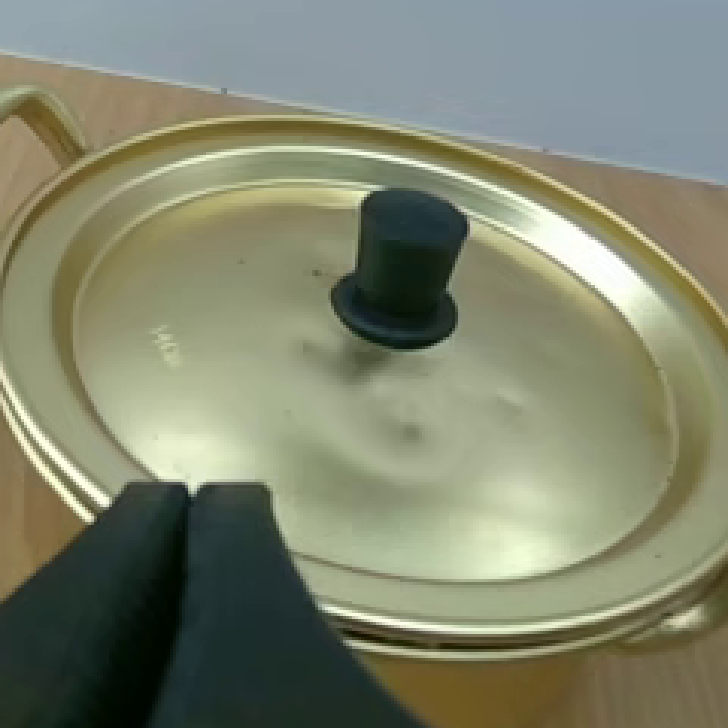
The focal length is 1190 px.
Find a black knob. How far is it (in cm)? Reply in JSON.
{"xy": [401, 265], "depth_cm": 23.5}
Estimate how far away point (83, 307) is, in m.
0.245
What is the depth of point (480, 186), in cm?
31.0
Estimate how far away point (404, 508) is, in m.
0.211
